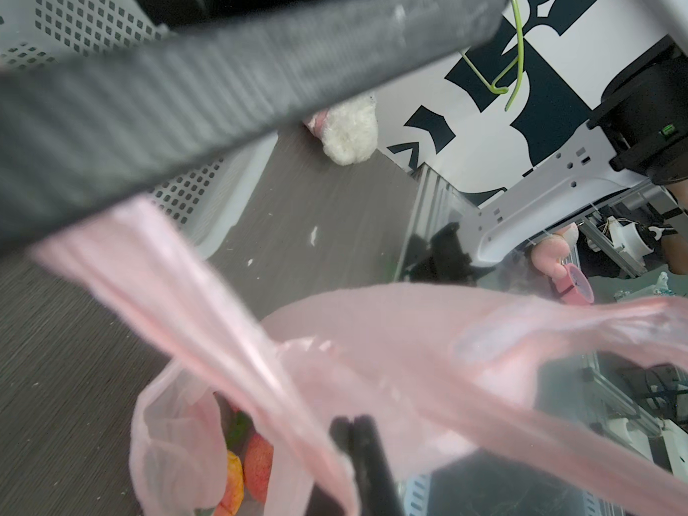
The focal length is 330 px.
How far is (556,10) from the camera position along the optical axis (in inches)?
20.09

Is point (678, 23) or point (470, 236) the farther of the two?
point (470, 236)

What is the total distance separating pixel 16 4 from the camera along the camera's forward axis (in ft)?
1.230

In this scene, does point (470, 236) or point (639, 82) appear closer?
point (639, 82)

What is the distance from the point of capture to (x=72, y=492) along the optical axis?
279 millimetres

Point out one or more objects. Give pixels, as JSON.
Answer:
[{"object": "peach", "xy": [257, 464]}]

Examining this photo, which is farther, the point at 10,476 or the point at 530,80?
the point at 530,80

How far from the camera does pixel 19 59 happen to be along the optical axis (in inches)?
15.20

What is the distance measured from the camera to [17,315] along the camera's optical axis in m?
0.304

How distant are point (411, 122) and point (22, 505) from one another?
0.746 meters

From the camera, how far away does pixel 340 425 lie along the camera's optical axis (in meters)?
0.083

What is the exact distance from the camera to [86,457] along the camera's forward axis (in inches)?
11.46

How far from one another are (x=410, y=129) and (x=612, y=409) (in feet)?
2.312

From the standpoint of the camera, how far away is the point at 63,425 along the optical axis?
292 mm

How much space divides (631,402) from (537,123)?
0.585 meters

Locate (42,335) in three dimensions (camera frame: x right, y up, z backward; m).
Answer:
(-0.272, -0.065, -0.307)

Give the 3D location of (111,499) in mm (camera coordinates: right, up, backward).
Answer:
(-195, -189, -289)
